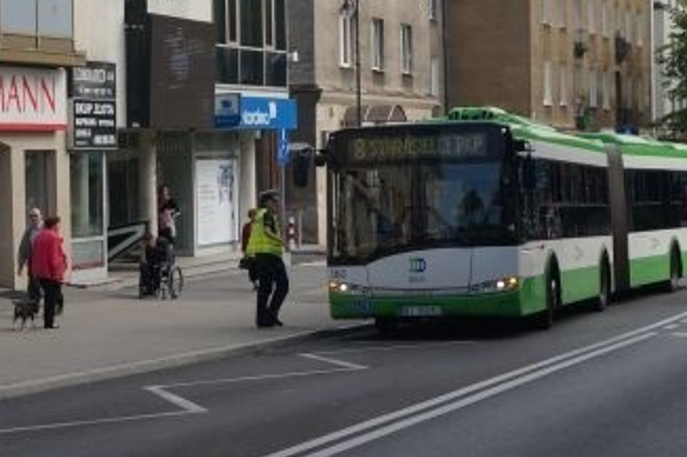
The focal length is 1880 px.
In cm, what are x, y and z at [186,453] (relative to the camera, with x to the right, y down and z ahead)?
(-107, 153, 1283)

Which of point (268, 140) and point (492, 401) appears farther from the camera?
point (268, 140)

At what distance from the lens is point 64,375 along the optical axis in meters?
18.9

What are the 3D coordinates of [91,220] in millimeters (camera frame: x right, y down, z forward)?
(-4798, -155, 35641)

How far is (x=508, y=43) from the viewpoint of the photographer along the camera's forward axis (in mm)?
68494

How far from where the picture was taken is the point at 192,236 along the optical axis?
4204cm

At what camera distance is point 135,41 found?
1462 inches

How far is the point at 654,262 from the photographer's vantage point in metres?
34.2

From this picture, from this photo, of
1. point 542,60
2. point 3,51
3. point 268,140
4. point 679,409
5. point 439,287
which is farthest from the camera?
point 542,60

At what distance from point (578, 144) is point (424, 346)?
601 centimetres

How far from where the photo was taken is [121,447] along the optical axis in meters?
13.3

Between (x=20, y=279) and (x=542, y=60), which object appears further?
(x=542, y=60)

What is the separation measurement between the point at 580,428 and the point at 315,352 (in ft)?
29.4

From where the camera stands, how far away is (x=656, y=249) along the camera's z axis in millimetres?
34432

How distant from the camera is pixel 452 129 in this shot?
79.9ft

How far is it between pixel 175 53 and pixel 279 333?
15.0 metres

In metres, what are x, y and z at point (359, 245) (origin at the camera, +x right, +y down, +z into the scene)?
(0.20, 0.22, 24.58)

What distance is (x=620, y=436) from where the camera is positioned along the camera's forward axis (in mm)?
13593

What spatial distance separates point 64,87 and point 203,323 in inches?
339

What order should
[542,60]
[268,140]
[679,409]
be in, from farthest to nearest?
[542,60] > [268,140] > [679,409]

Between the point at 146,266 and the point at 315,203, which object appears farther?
the point at 315,203

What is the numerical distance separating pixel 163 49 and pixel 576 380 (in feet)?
69.6

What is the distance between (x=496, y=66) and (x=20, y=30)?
39.5 m
